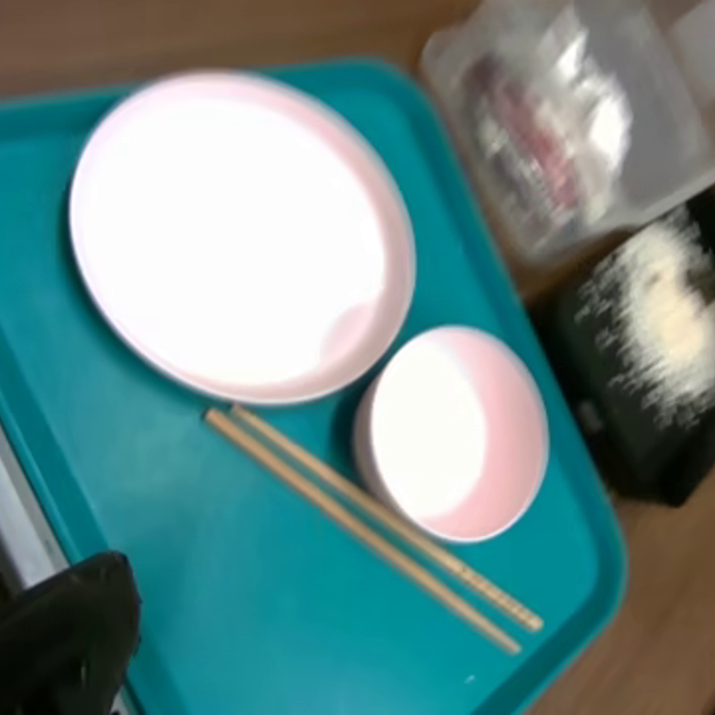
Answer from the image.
Would tapping the plate at <241, 225> from the right move it closer to the middle of the image?
A: yes
B: no
Answer: B
If the hand sits mid-frame, which side of it, right or left, has more room to spare because of the plate at <241, 225>?
A: right
B: left
Answer: A
